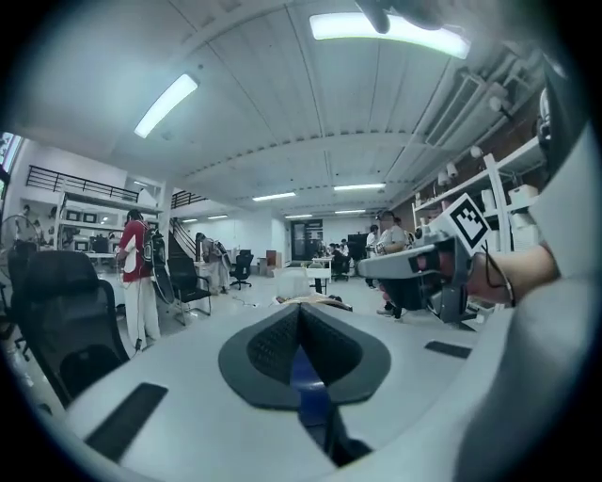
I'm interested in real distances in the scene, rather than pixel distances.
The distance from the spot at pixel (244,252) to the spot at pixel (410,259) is 12.7 ft.
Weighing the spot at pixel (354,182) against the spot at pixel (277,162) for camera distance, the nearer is the spot at pixel (277,162).
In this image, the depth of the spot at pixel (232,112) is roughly 4.6 ft.
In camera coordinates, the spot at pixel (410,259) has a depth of 0.5 ft.
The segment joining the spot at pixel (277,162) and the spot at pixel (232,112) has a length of 4.6 ft.
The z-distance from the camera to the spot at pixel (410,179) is 10.6 ft.
